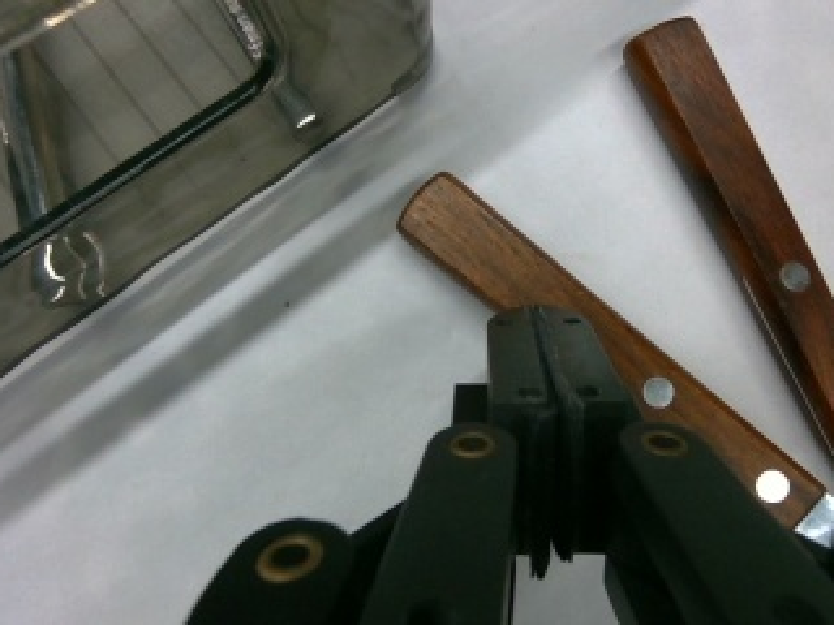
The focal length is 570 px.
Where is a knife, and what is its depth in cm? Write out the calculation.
Pixel: (681, 84)
Edges: (750, 295), (815, 263)
Span in the image = √((815 − 750)² + (295 − 263)²) = 72 px
Real span ≈ 1.4 cm
Depth = focal length × real span ÷ span in the image = 570 × 1.4 ÷ 72 = 11.1 cm
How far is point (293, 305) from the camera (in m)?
0.118
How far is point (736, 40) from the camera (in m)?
0.132
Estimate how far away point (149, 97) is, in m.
0.121
